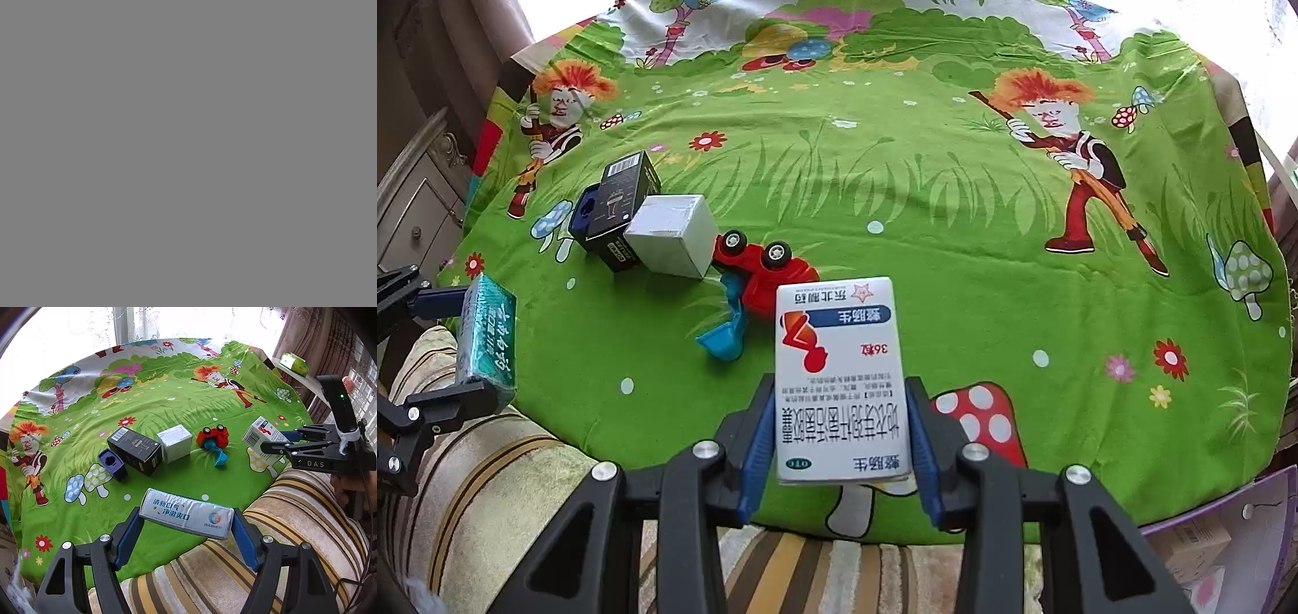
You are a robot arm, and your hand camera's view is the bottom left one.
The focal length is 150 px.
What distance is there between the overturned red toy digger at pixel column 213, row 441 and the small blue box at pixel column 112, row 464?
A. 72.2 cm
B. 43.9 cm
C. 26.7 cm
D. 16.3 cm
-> D. 16.3 cm
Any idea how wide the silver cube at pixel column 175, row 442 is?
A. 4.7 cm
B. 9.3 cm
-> A. 4.7 cm
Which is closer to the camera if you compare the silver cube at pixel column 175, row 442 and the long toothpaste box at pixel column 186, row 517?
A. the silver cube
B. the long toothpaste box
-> B. the long toothpaste box
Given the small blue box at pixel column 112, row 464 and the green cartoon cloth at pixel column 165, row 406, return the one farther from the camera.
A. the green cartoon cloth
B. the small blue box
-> A. the green cartoon cloth
